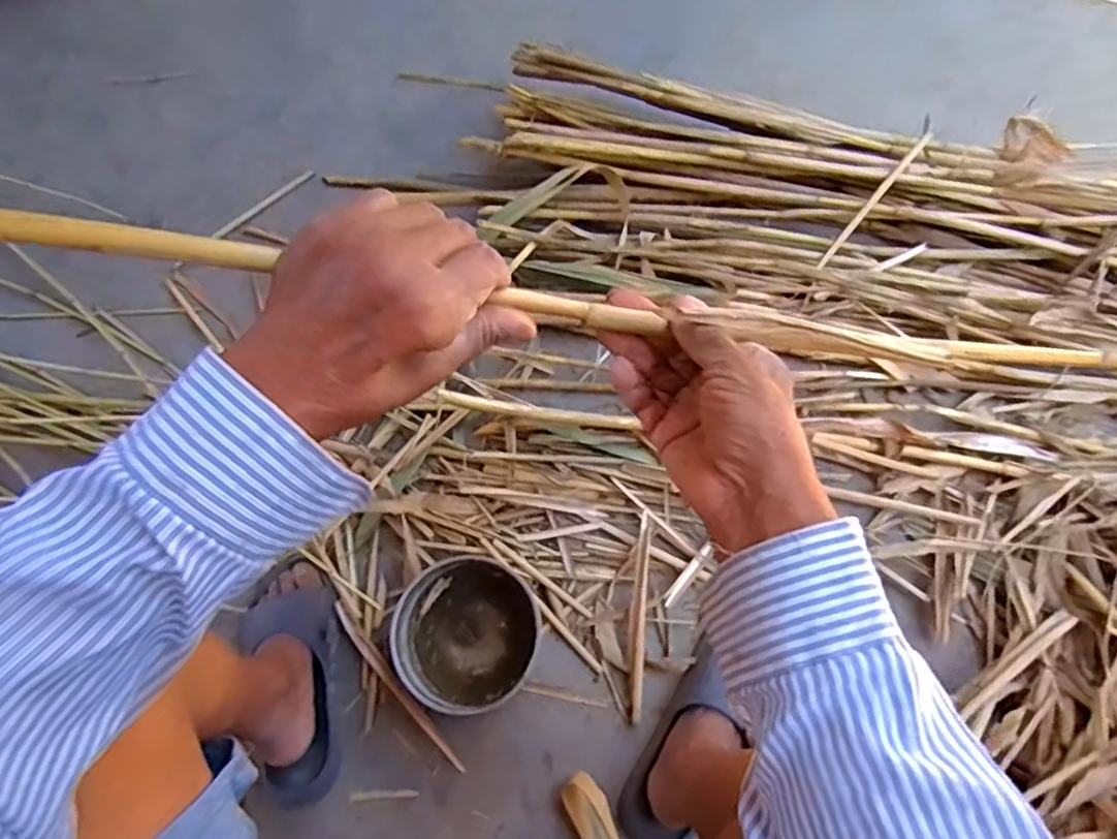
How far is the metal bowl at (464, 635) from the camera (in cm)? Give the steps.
Opposite edges: (465, 555), (465, 716)
True size ≈ 18.1 cm
Size in pixels = 716 - 555 = 161 px
Focal length ≈ 680 px
Distance from the camera = focal length · true size / size in pixels = 680 · 18.1 / 161 = 76.4 cm
